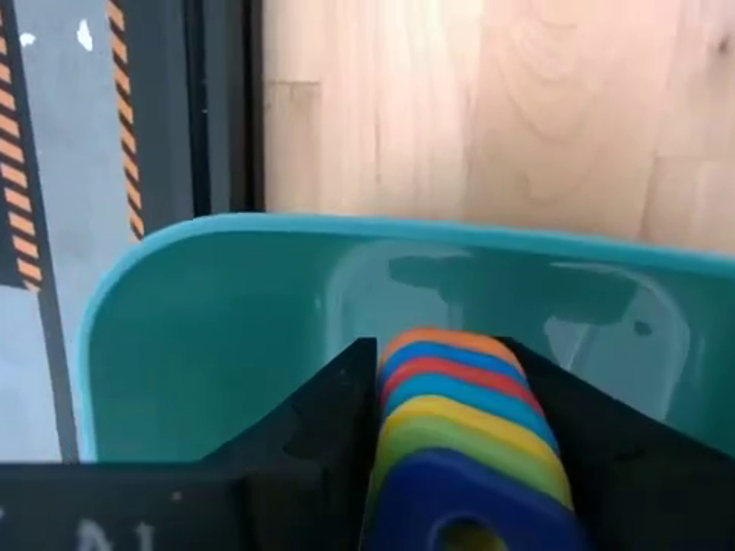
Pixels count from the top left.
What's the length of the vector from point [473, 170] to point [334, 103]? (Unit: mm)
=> approx 47 mm
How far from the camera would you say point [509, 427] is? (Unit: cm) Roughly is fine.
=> The camera is 7 cm from point [509, 427].
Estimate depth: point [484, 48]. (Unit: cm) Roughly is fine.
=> Around 13 cm.
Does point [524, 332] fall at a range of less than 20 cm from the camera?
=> yes
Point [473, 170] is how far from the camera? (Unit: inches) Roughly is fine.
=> I'd estimate 6 in.
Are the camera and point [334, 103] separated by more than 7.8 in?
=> no
